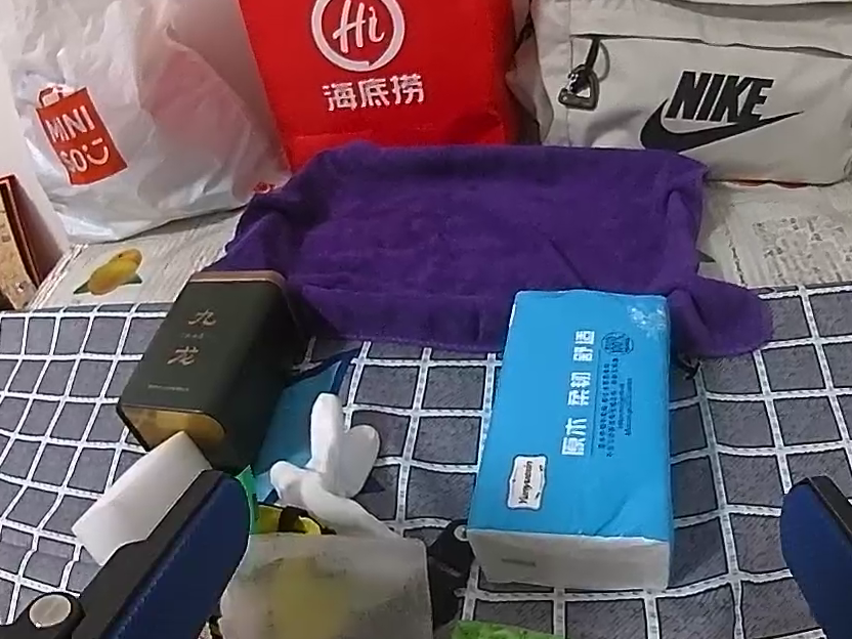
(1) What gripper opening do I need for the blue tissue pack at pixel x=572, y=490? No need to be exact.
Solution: 8 centimetres.
